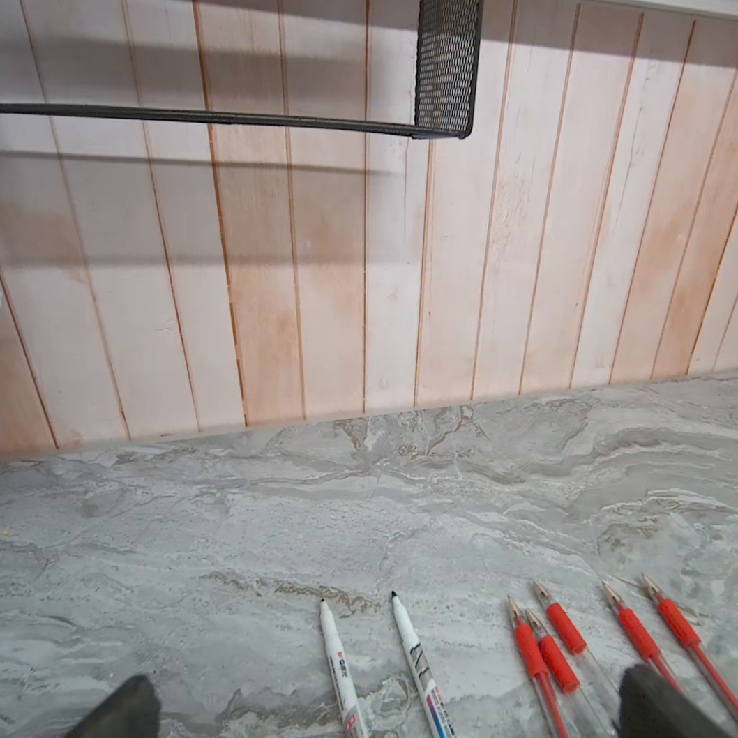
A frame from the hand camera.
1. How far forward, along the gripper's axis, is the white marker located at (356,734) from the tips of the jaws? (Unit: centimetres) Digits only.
8.4
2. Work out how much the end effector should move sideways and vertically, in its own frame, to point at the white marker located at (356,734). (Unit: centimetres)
1.3 left, 14.6 down
